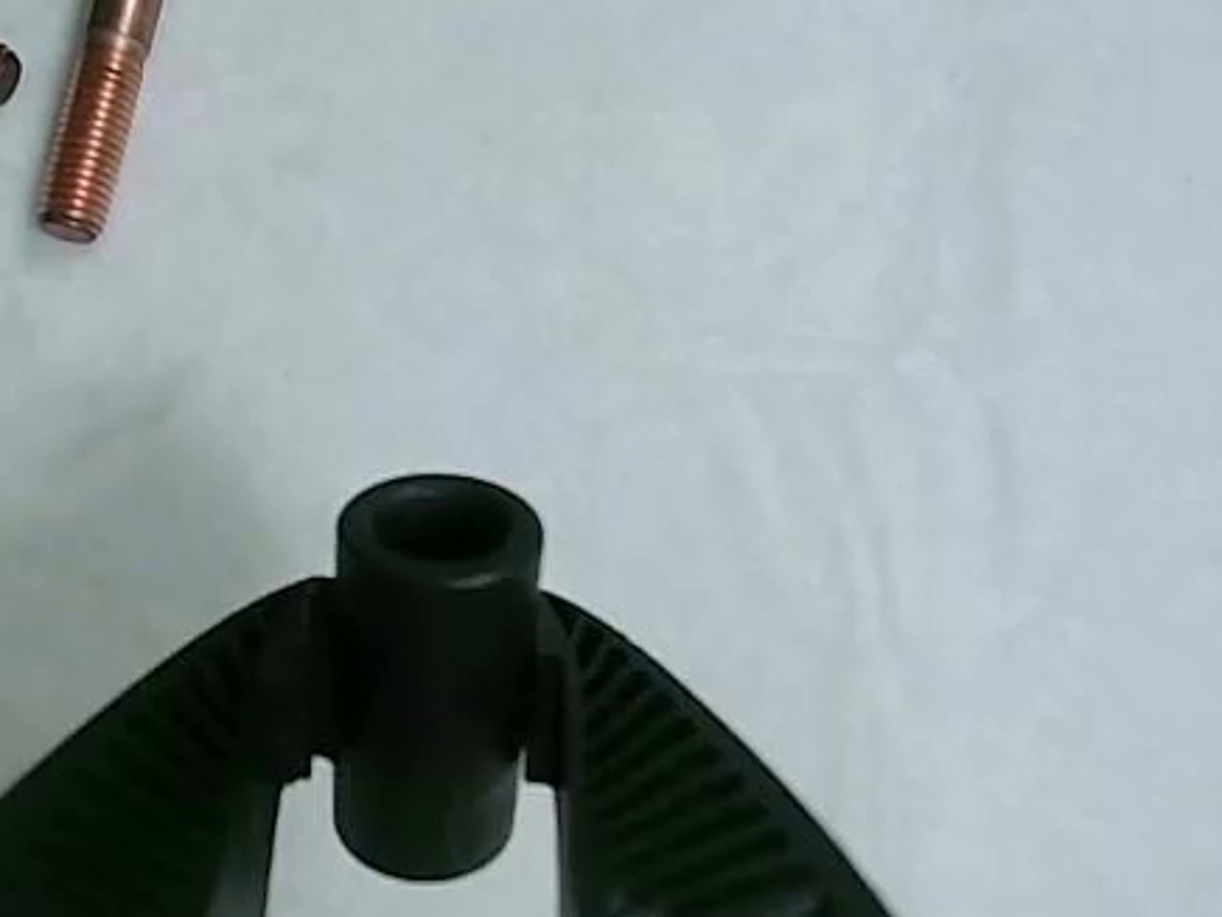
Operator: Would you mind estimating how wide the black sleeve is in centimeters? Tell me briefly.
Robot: 2.0 centimeters wide.
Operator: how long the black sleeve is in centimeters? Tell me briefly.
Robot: Looks like 4.3 centimeters.
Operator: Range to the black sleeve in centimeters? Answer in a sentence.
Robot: I'd say 12.0 centimeters.
